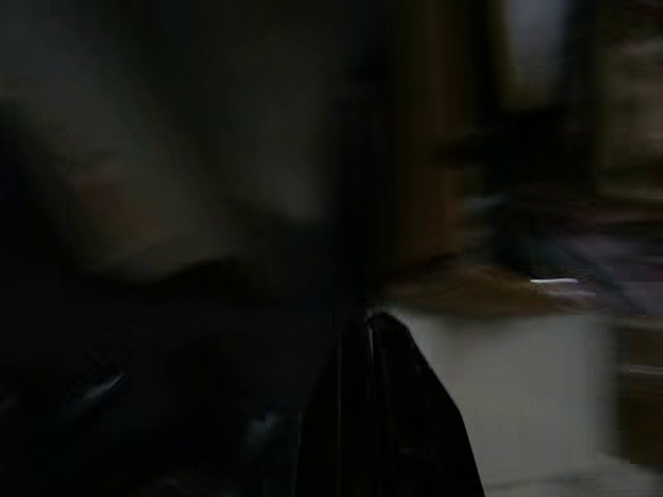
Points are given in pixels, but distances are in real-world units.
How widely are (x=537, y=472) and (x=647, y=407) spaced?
262 millimetres

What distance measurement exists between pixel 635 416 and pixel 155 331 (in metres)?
0.963

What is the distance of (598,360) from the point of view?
2.708 ft

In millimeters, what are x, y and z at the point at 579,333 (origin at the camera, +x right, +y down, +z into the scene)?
(505, 180, 832)

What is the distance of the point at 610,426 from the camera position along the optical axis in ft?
2.653

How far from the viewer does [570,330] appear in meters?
0.832

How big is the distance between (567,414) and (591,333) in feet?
0.550

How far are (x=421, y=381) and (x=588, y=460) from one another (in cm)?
94.7

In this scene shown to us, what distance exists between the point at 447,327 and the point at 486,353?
9.0 centimetres

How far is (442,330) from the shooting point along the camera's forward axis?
2.707 ft

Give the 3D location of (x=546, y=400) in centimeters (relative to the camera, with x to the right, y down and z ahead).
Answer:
(42.4, 30.4, 80.6)

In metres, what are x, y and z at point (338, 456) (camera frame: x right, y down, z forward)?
(0.001, 0.035, 0.069)

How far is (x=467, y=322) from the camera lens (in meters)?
0.823

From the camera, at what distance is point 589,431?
0.803 metres

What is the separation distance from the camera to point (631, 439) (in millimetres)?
806

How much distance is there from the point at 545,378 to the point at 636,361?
194 millimetres

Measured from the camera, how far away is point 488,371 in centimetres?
80.8

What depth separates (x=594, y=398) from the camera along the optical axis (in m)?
0.813
